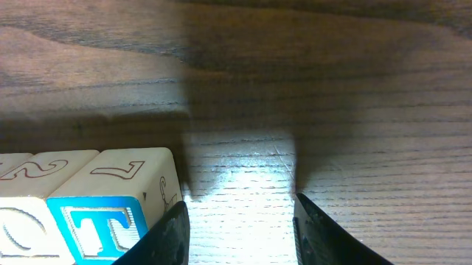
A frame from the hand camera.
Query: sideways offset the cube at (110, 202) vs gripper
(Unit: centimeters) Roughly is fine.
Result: left 4cm
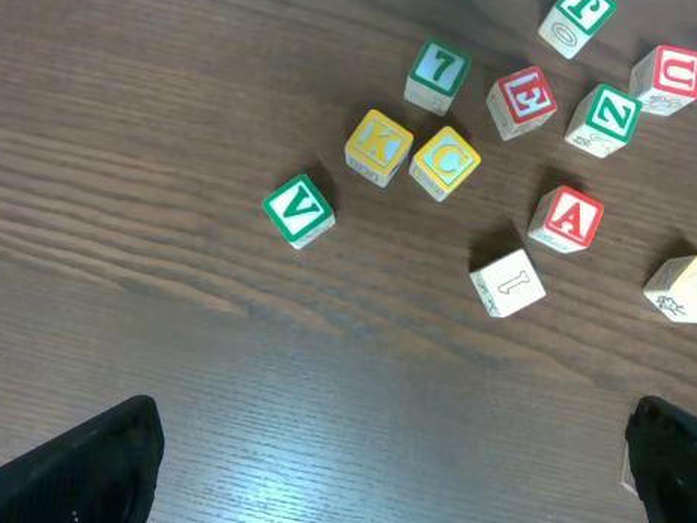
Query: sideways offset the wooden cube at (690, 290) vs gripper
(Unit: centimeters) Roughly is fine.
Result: right 18cm
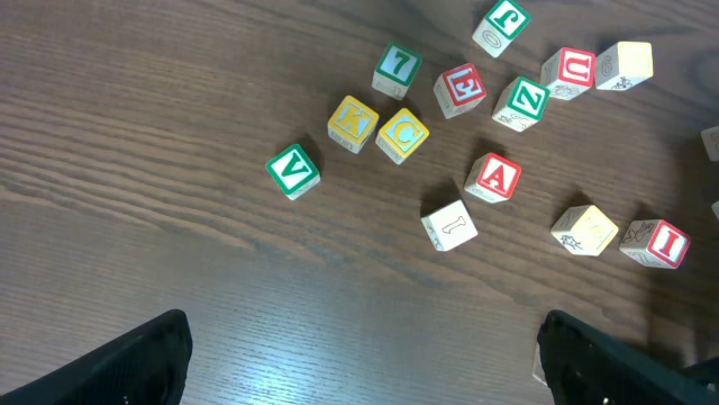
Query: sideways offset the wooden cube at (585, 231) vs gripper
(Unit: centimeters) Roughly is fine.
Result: right 18cm
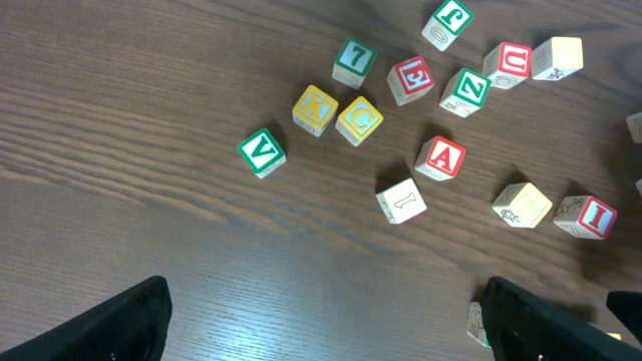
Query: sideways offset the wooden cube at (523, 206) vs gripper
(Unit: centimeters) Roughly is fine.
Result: right 18cm
